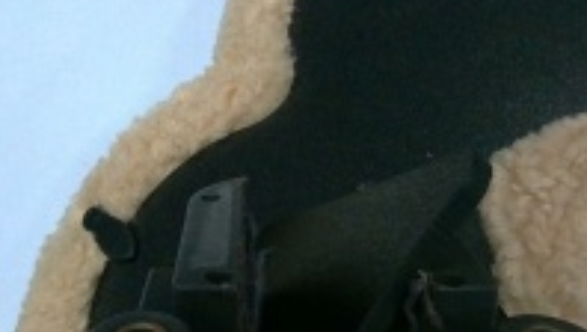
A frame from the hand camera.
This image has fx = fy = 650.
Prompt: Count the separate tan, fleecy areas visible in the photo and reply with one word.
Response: Two

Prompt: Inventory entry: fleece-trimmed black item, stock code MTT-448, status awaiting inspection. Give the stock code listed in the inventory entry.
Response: Stock code MTT-448

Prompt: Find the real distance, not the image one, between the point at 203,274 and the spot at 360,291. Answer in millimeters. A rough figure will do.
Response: 20 millimetres

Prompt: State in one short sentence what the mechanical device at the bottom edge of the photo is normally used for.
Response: It is a gripper, normally used for grasping and holding objects.

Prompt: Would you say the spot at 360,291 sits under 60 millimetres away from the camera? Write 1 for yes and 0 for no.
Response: 0

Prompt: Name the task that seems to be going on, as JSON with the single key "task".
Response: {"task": "handling a black item with fleecy trim"}

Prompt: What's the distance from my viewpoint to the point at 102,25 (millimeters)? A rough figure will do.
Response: 235 millimetres

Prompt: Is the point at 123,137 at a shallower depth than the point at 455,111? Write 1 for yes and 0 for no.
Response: 0

